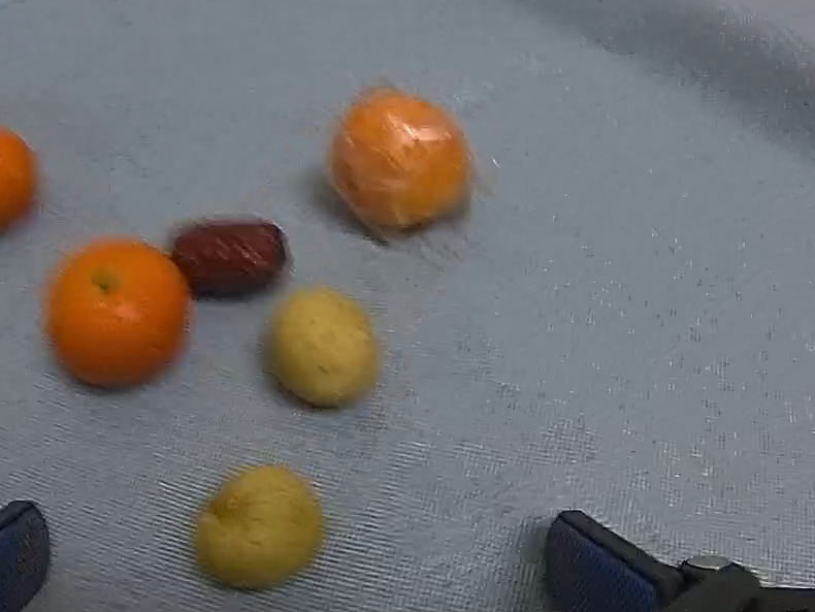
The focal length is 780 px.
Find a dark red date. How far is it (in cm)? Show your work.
Pixel: (231, 257)
Opposite edges: (227, 219), (230, 298)
Size in the image = √((230 − 227)² + (298 − 219)²) = 79 px
Actual size ≈ 2.1 cm
Distance from the camera = focal length × actual size / size in the image = 780 × 2.1 / 79 = 20.7 cm
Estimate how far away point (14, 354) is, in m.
0.20
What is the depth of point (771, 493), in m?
0.15
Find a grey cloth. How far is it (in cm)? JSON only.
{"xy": [667, 312], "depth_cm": 18.1}
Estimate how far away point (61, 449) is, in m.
0.18
